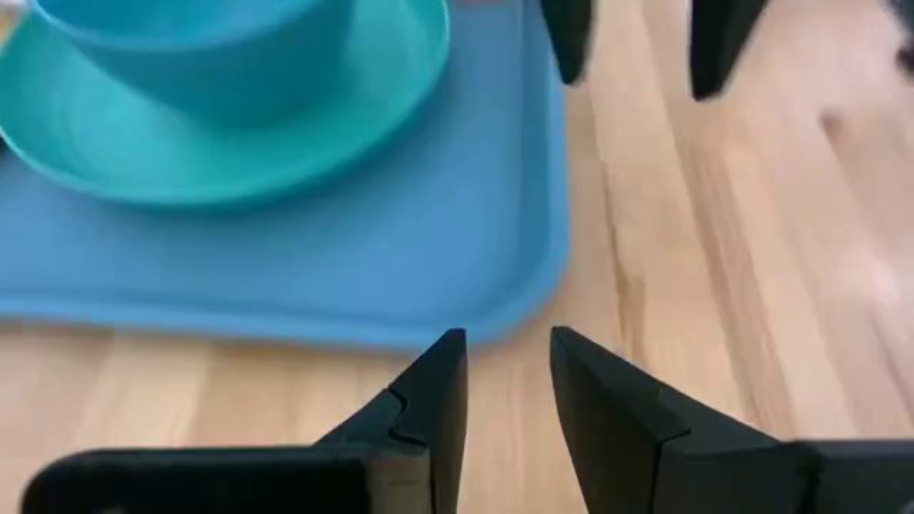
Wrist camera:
> Say whether the blue bowl located at (233, 59) is left of the gripper. Write 1 for yes and 0 for no.
1
> How far ahead of the fingertips, in the direction they point, is the blue bowl located at (233, 59)? A rough figure will do.
0.12 m.
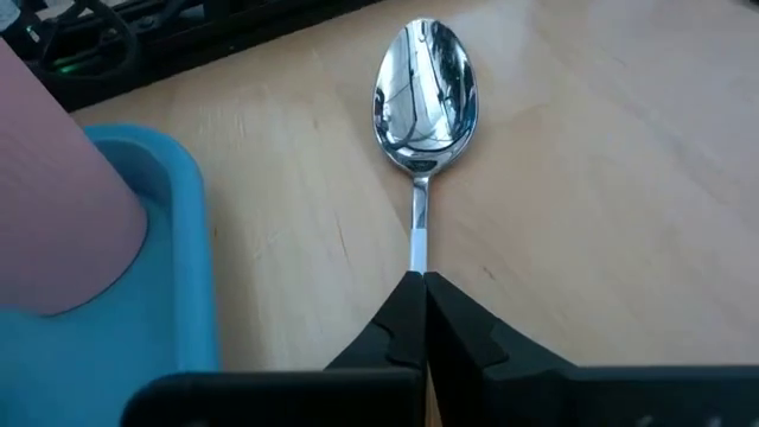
> Say whether the blue bowl located at (83, 355) is left of the gripper. Write 1 for yes and 0 for no.
1
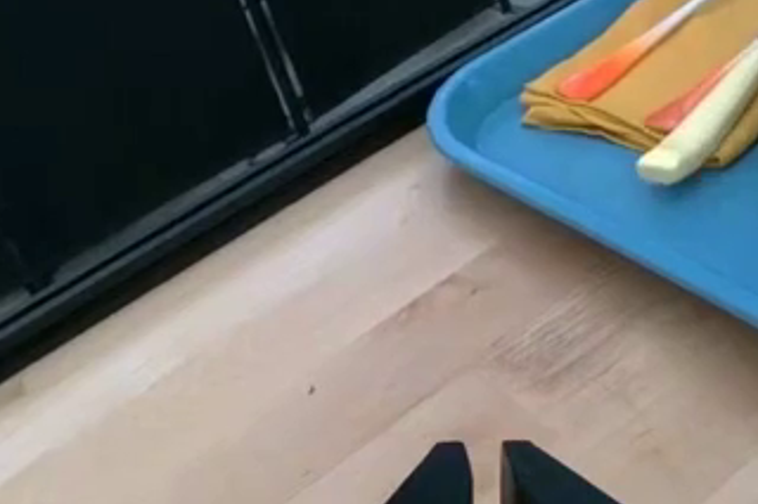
> Say whether the yellow handle located at (695, 138) is left of the gripper. Write 1 for yes and 0 for no.
0
